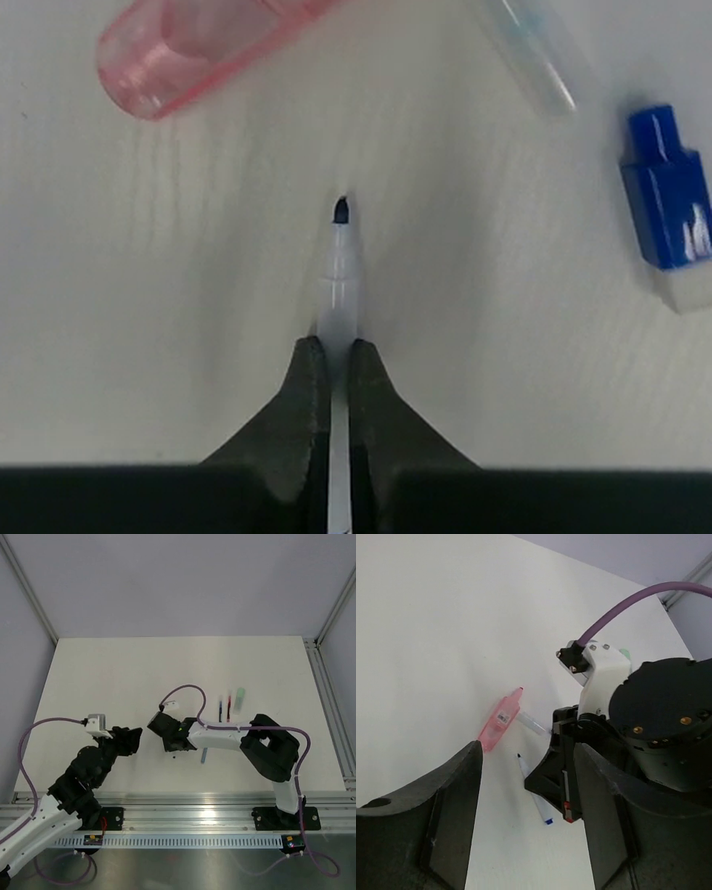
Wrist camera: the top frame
camera to the pen near (x=340, y=277) distance pls
Answer in a sentence. The camera is 14.4 centimetres from the pen near (x=340, y=277).
Which of the surface at (x=376, y=478) or the surface at (x=537, y=386) is the shorter distance from the camera? Answer in a sentence. The closer one is the surface at (x=376, y=478).
how far away is the surface at (x=145, y=91) from the camera in this shot
Tell me briefly. Looks like 12.9 centimetres.
For this image, is the camera closer to the surface at (x=341, y=123) or not, when compared with the surface at (x=430, y=442)? Reply YES or NO. NO
